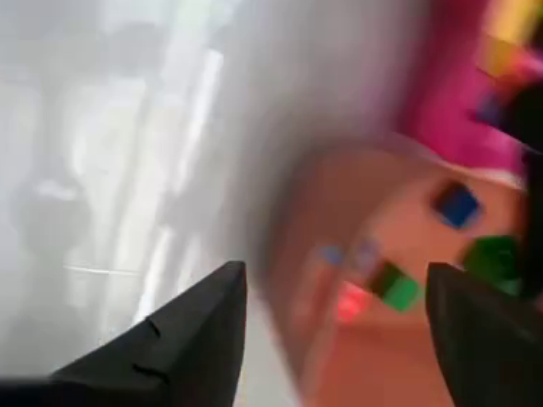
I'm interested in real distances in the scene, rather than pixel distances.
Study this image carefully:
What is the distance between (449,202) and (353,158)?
12.1cm

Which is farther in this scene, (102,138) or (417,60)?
(417,60)

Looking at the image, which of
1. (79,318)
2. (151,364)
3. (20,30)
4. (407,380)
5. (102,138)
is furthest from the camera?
(407,380)

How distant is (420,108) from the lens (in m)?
0.347

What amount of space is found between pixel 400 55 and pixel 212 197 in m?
0.171

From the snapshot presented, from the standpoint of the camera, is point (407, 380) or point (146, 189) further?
point (407, 380)

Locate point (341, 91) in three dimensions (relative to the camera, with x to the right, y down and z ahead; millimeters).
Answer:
(51, -80, 333)

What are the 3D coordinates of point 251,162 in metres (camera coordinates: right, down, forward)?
(-0.014, -0.028, 0.327)

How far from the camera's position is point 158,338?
2.70 inches

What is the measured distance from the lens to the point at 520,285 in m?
0.217

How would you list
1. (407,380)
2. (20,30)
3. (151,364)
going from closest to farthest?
(151,364), (20,30), (407,380)

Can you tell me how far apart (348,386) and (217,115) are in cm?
21.2

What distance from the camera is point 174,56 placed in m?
0.283

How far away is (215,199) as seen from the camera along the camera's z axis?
0.327m

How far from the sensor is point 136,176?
0.989 feet

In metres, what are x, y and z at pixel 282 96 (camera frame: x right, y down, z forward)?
(0.008, -0.073, 0.318)

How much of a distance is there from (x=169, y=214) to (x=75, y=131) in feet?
0.260

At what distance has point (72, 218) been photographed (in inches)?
11.65

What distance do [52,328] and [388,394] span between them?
243 mm

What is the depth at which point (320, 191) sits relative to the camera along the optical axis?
311 mm

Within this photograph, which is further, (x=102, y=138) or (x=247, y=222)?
(x=247, y=222)

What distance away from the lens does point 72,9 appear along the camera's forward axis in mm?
255

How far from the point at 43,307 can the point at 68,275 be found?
2.7 cm
